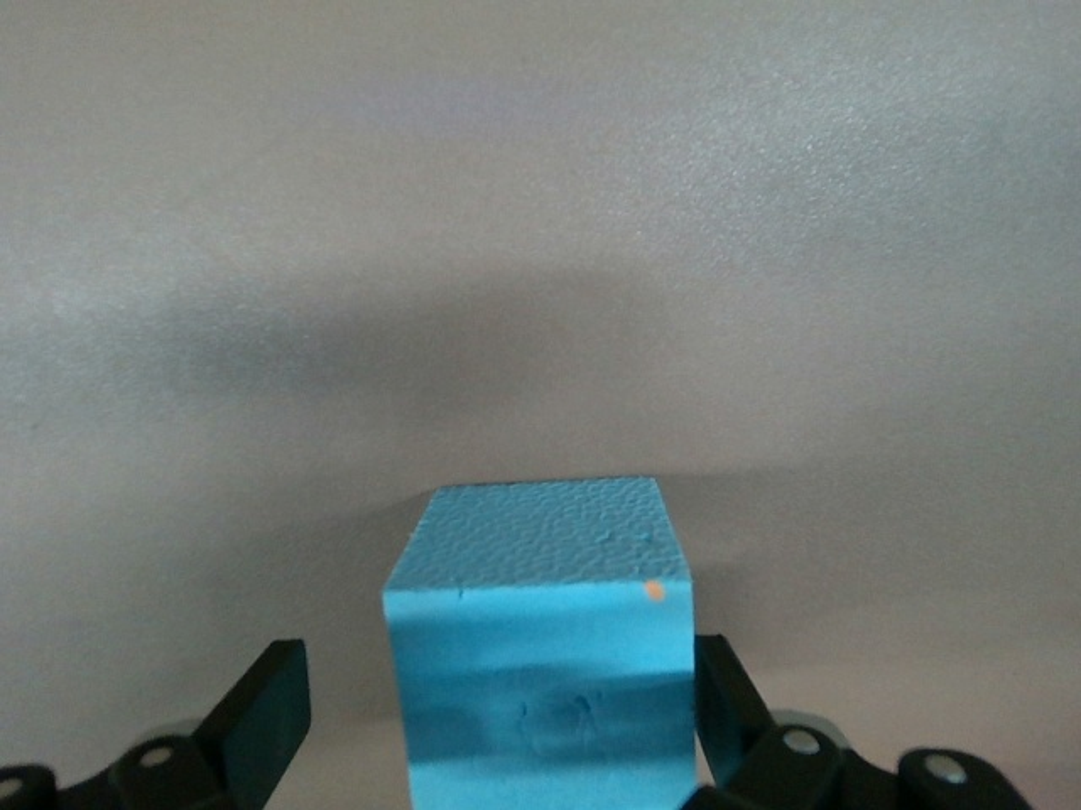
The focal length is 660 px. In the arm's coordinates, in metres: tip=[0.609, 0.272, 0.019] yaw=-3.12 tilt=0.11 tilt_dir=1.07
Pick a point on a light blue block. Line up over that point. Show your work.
Light blue block: pixel (537, 598)
Spot straight below the gripper: (501, 645)
Offset right in the image ~ 0.012 m
Offset up in the image ~ 0.033 m
Image right, in the arm's axes = (cos(yaw), sin(yaw)) = (cos(-3.12), sin(-3.12)) = (-1.000, -0.022)
Image up, in the arm's axes = (-sin(yaw), cos(yaw)) = (0.022, -1.000)
Move = offset right * image right + offset up * image up = 0.012 * (-1.000, -0.022) + 0.033 * (0.022, -1.000) = (-0.011, -0.033) m
Target = tip + move = (0.609, 0.272) + (-0.011, -0.033) = (0.598, 0.239) m
Length of the move = sqrt((-0.011)**2 + (-0.033)**2) = 0.035 m
Already lined up (within 0.02 m)? 0.035 >= 0.02, so no
